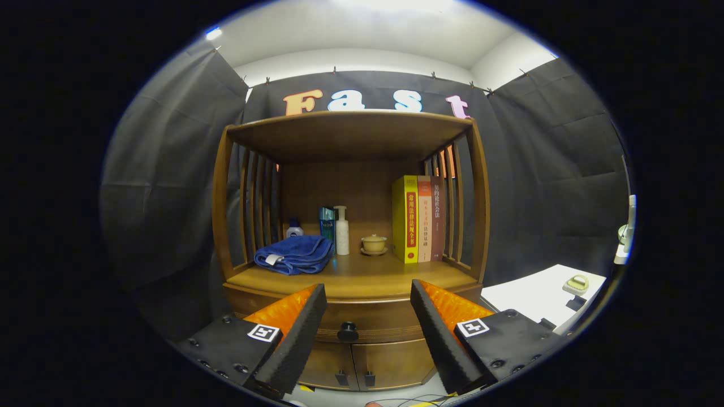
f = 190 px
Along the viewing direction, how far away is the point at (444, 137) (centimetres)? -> 45.0 centimetres
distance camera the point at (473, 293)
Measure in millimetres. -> 314 millimetres
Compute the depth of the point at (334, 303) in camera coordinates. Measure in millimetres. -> 298 millimetres
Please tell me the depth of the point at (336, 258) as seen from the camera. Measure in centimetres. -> 58.5 centimetres
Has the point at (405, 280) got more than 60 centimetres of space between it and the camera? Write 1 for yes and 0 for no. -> 0
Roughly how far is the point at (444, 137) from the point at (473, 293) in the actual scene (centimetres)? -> 46.3 centimetres
